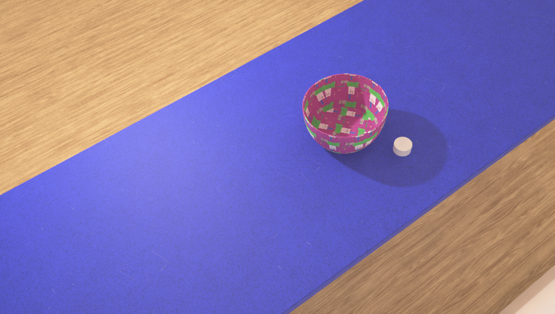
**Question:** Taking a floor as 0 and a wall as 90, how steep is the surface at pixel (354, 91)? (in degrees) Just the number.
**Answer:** 77

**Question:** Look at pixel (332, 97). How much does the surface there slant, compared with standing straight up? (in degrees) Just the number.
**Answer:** 20

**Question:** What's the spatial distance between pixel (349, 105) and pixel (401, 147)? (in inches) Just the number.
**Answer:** 7.0

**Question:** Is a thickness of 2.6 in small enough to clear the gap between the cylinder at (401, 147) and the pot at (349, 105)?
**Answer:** no

